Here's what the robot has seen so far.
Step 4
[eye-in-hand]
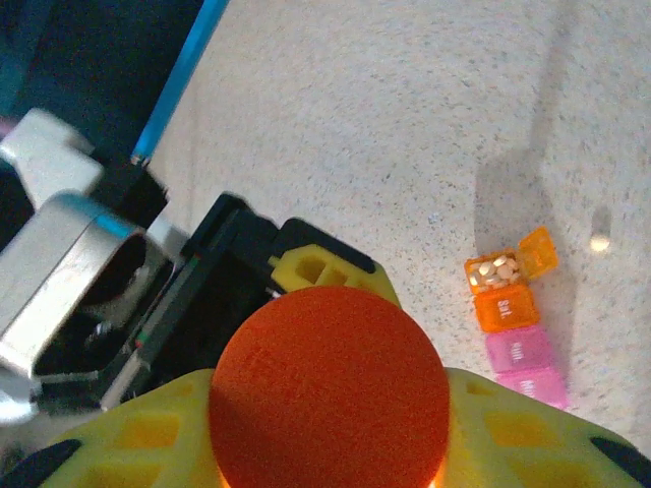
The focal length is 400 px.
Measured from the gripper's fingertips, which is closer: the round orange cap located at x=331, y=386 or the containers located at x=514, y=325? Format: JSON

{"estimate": "round orange cap"}

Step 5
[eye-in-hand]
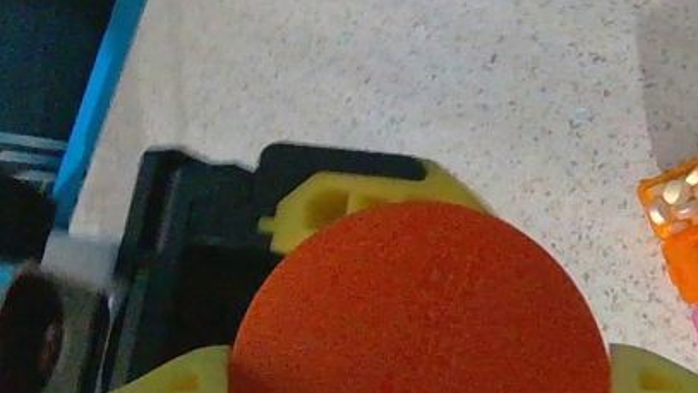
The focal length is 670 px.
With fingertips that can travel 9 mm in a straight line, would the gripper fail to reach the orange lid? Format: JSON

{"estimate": true}

